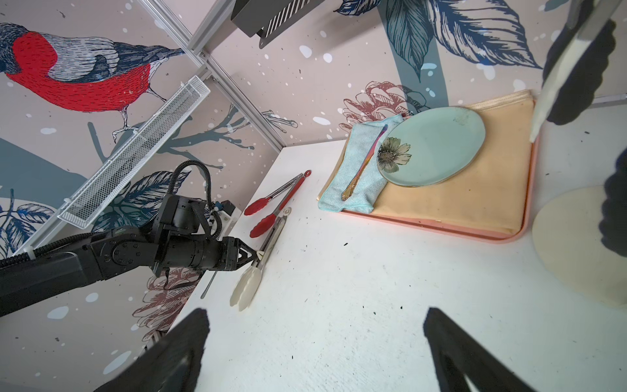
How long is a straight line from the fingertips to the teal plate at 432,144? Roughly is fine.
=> around 45 cm
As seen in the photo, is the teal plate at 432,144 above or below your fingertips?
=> above
